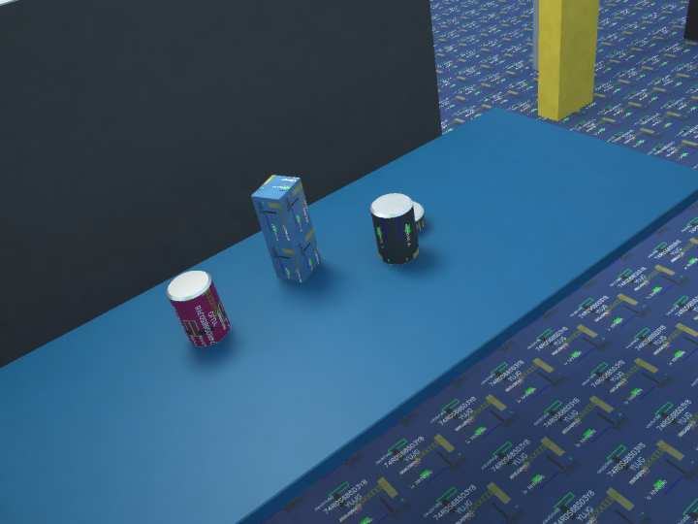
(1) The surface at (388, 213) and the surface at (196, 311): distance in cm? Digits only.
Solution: 35.2
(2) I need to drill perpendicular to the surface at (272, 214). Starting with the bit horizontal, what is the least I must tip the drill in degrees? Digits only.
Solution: 0
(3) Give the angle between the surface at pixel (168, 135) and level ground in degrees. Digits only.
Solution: 90
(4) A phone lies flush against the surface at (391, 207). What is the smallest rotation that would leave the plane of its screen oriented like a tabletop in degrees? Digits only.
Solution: 0
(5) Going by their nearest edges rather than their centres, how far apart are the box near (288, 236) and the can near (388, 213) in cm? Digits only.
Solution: 11.0
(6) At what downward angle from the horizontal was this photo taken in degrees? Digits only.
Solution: 37
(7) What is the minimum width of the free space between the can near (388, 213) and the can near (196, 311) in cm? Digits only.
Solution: 29.1
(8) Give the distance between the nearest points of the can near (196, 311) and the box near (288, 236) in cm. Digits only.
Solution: 12.7
